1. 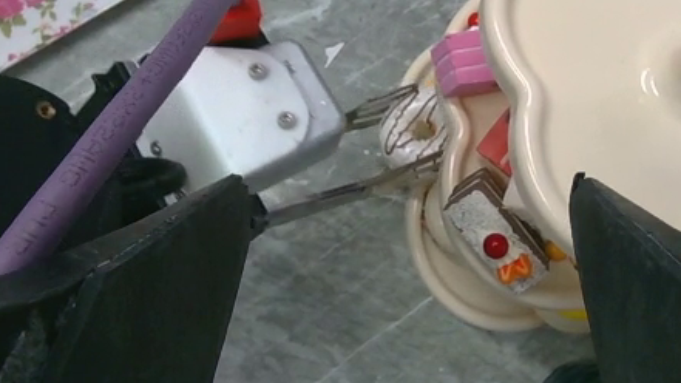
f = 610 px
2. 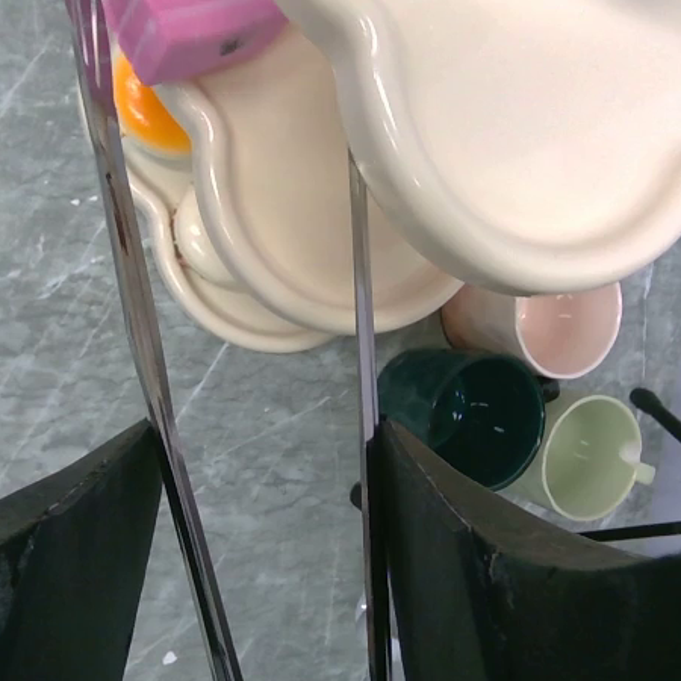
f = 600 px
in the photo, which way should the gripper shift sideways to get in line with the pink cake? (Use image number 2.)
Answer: left
